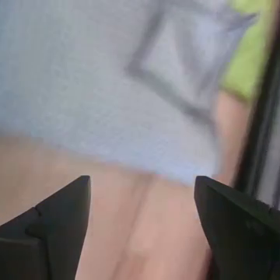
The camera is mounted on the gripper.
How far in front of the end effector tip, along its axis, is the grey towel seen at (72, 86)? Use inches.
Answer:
3.3 in.
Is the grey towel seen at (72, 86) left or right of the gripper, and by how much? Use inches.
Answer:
Left by 1.8 in.
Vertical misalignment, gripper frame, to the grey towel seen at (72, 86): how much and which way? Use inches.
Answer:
Up by 1.2 in.
